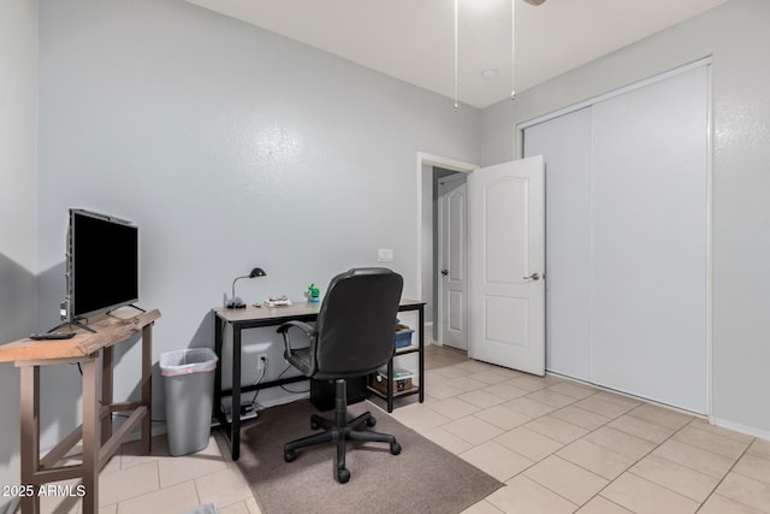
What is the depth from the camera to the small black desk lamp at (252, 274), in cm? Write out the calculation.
Opposite edges: (257, 266), (229, 308)
Physical span across the view ≈ 35.8 cm
Apparent span = √((257 − 229)² + (308 − 266)²) = 50 px
Focal length ≈ 360 px
Depth = focal length × physical span / apparent span = 360 × 35.8 / 50 = 257.8 cm
